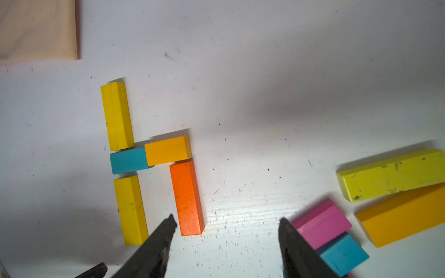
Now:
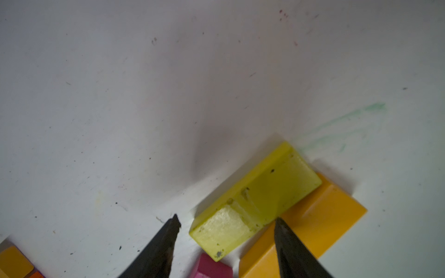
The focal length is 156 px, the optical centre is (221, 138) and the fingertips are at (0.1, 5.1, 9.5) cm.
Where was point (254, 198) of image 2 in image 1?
[402, 171]
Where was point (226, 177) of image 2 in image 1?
[374, 154]
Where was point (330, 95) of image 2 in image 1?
out of view
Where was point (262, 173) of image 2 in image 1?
[415, 158]
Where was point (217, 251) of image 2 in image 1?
[357, 195]
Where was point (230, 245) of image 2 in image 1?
[368, 195]
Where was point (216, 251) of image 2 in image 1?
[356, 194]
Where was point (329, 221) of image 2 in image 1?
out of view
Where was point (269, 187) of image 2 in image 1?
[416, 168]
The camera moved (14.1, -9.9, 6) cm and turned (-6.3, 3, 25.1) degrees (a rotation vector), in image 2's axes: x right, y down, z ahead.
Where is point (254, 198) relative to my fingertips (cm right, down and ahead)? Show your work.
Match in image 1: (402, 171)
Lens distortion: small
Corrected for the turn = (402, 171) rotated by (6.3, -3, -25.1) degrees = (379, 79)
Parallax in x = 379 − 254 = 125 px
Pixels from centre = 379 − 221 = 158 px
Depth = (focal length × move right − pixels from centre × move ahead) ÷ parallax = (156 × 14.1 − 158 × 6) ÷ 125 = (2199.6 − 948) ÷ 125 = 1251.6 ÷ 125 = 10.0 cm
Right of the camera ≈ 2.1 cm
Down from the camera ≈ 3.6 cm
Offset = (right, down, depth) − fingertips = (2.1, 3.6, 10.0) − (0.1, 5.1, 9.5) = (2.0, -1.5, 0.5) cm
Between the fingers? maybe
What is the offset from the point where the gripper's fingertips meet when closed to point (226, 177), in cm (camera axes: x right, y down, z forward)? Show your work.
Match in image 1: (374, 154)
Lens distortion: small
Corrected for the turn = (374, 154) rotated by (6.3, -3, -25.1) degrees = (350, 74)
Parallax in x = 350 − 226 = 124 px
Pixels from centre = 350 − 221 = 129 px
Depth = (focal length × move right − pixels from centre × move ahead) ÷ parallax = (156 × 14.1 − 129 × 6) ÷ 124 = (2199.6 − 774) ÷ 124 = 1425.6 ÷ 124 = 11.5 cm
Right of the camera ≈ 0.4 cm
Down from the camera ≈ 2.7 cm
Offset = (right, down, depth) − fingertips = (0.4, 2.7, 11.5) − (0.1, 5.1, 9.5) = (0.3, -2.4, 2.0) cm
Between the fingers? no
